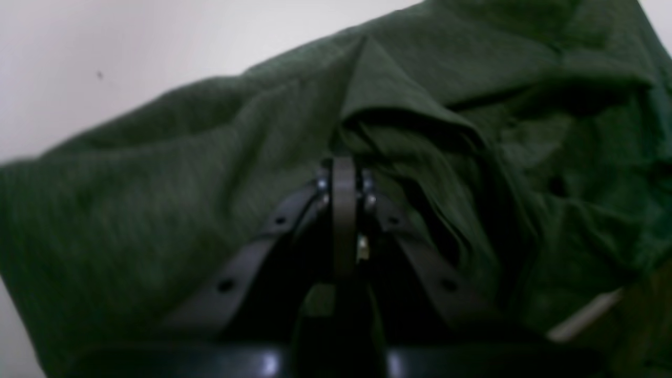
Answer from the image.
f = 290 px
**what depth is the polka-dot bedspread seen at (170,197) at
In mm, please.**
Not found.

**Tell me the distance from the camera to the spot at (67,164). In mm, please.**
113

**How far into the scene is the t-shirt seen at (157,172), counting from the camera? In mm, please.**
119

